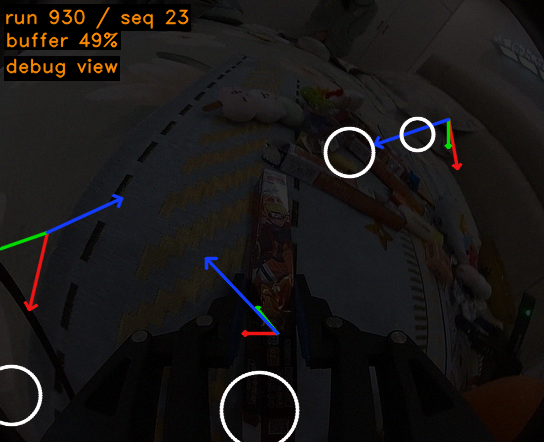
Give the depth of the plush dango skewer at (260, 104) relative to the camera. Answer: The camera is 20.4cm from the plush dango skewer at (260, 104).
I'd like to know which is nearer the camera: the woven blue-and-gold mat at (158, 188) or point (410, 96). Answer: The woven blue-and-gold mat at (158, 188) is closer.
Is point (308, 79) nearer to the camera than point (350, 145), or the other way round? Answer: Going with point (350, 145).
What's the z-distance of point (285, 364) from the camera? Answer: Somewhere near 8.4cm.
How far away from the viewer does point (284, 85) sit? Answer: Roughly 33.7cm.
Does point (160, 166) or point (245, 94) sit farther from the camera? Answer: I think point (245, 94).
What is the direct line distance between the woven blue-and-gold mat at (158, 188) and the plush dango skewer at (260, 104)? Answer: They're about 14.1cm apart.
